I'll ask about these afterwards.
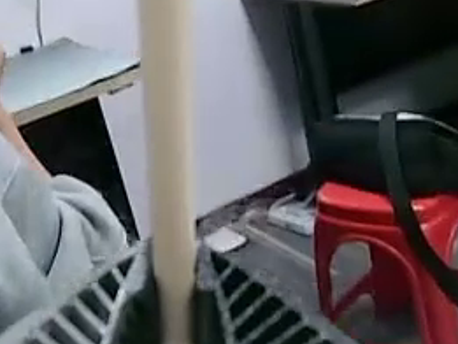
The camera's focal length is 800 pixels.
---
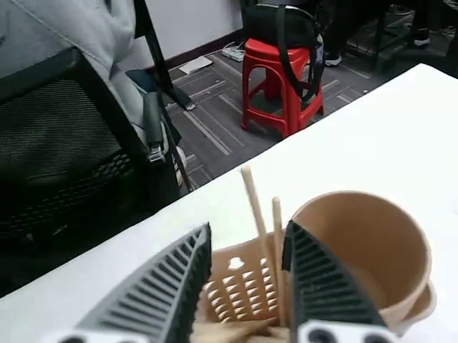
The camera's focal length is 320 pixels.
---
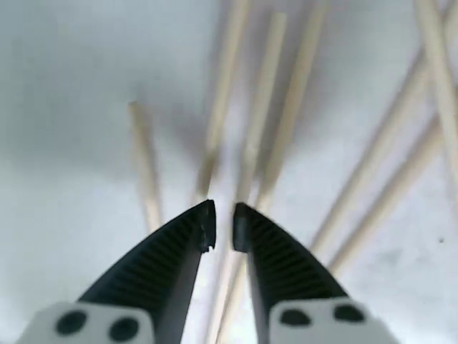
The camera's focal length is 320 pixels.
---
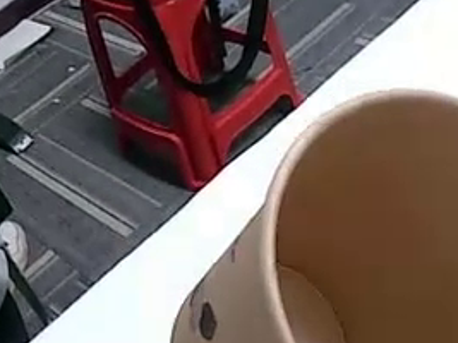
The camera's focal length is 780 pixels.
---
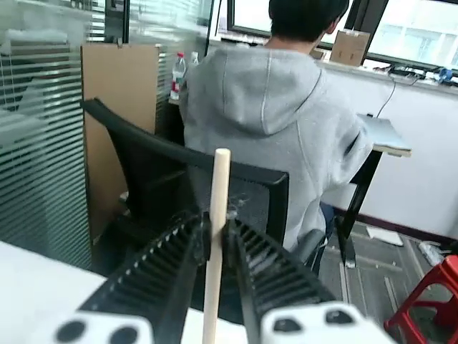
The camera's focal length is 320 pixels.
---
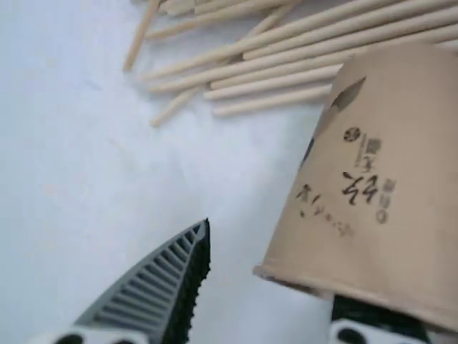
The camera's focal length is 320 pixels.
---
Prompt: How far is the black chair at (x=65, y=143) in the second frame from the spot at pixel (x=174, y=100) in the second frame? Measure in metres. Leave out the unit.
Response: 1.32

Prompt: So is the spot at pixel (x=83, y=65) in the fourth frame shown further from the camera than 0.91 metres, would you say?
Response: Yes

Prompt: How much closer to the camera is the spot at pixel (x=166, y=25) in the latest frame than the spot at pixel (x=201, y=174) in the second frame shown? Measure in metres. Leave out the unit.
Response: 1.29

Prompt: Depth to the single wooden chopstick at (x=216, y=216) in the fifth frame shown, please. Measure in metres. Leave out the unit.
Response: 0.13

